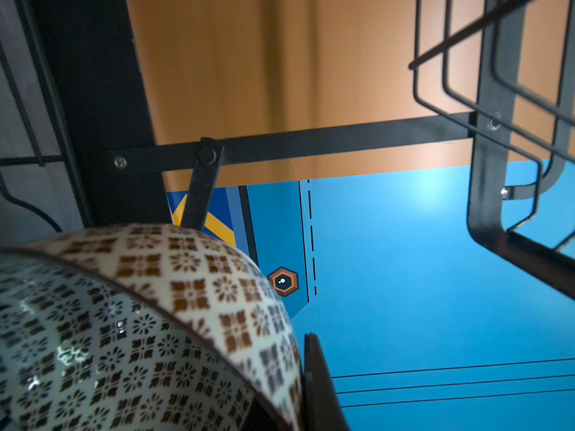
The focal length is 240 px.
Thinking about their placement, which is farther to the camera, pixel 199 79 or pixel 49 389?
pixel 199 79

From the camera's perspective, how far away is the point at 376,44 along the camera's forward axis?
0.739 feet

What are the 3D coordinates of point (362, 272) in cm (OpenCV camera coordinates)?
(10.2, 7.1, 32.2)

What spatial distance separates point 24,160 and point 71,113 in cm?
3.3

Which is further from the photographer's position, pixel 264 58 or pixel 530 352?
pixel 530 352

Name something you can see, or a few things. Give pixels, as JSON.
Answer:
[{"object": "black wire dish rack", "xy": [300, 144]}]

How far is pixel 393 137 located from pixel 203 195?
100mm

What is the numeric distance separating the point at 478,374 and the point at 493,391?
0.048 metres

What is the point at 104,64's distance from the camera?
0.380 feet

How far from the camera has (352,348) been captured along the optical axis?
37.1 centimetres

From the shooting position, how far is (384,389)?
15.75 inches

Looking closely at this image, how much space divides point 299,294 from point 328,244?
8.2 centimetres

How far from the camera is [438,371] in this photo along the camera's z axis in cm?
38.2

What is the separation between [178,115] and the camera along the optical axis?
259 millimetres

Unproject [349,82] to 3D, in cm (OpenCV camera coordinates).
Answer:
(6.4, -12.7, 23.9)

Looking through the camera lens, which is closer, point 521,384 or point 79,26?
point 79,26

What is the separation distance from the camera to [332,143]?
11.9 cm

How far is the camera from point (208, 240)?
0.254 feet
